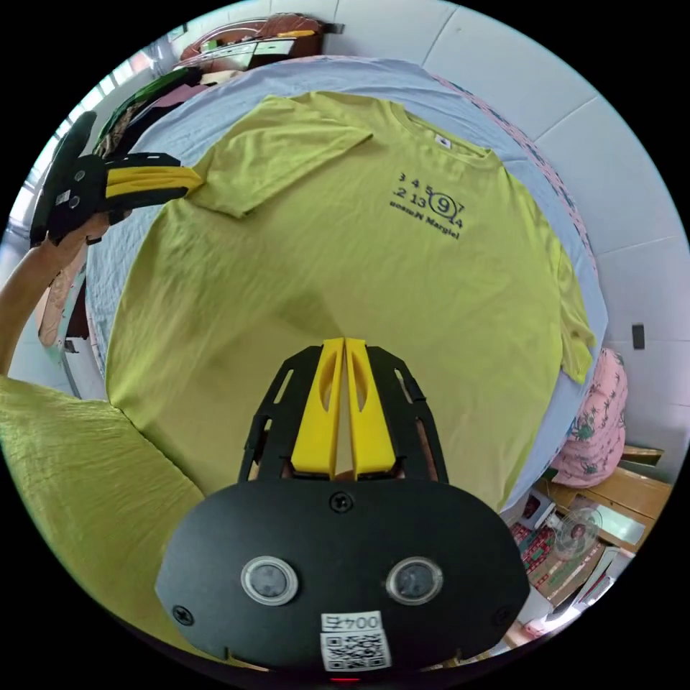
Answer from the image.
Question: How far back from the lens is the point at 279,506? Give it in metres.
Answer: Around 0.042 metres

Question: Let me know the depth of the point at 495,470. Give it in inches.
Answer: Around 10.1 inches

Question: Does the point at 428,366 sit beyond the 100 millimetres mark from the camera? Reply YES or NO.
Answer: YES

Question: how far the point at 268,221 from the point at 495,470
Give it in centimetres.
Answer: Around 51.6 centimetres

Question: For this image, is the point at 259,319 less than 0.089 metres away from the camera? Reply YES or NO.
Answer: NO

